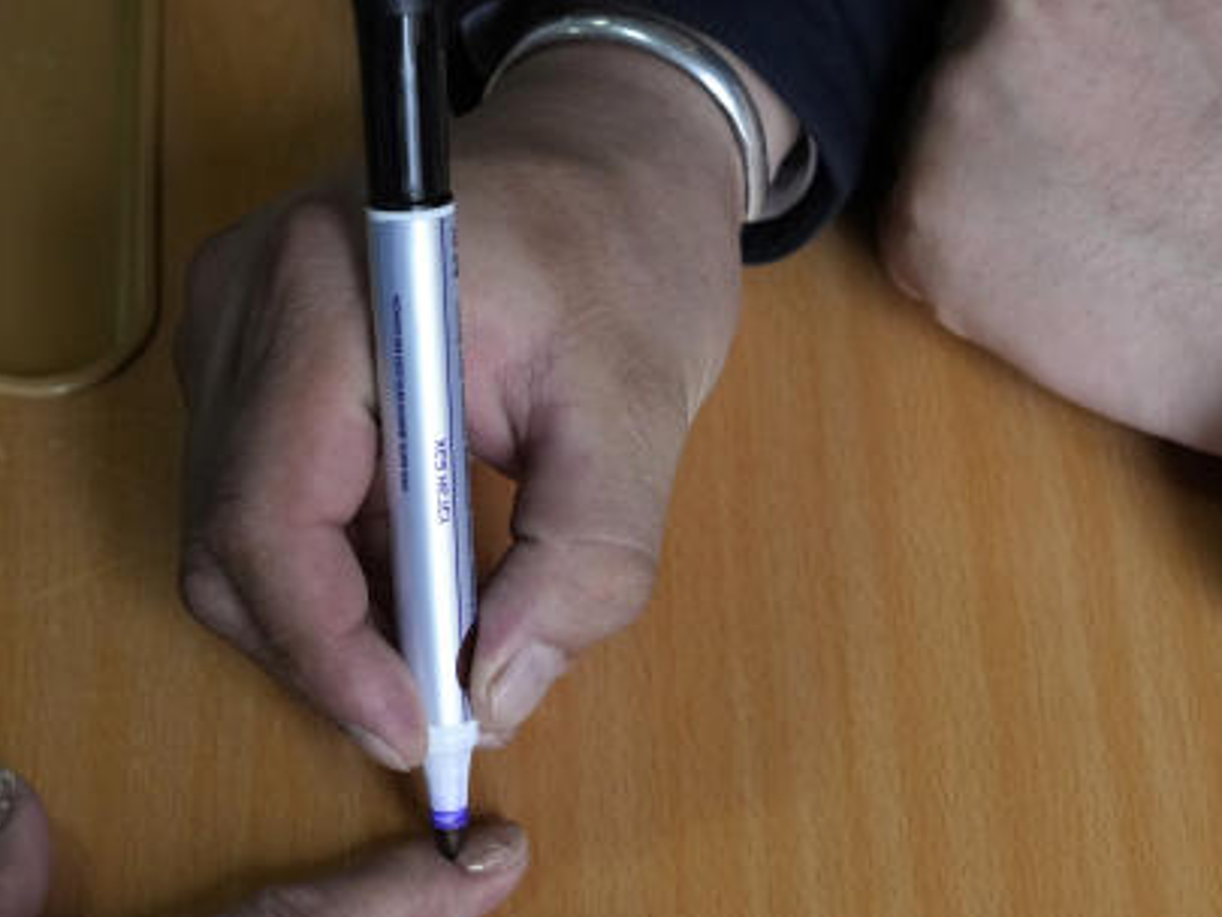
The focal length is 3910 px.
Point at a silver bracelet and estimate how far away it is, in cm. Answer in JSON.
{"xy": [695, 67], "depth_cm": 75.4}
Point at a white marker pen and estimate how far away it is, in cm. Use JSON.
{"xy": [417, 363], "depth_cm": 66.8}
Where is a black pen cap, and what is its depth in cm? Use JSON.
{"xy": [402, 85], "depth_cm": 63.7}
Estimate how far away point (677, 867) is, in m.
0.699
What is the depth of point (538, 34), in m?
0.764
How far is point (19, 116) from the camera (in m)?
0.791
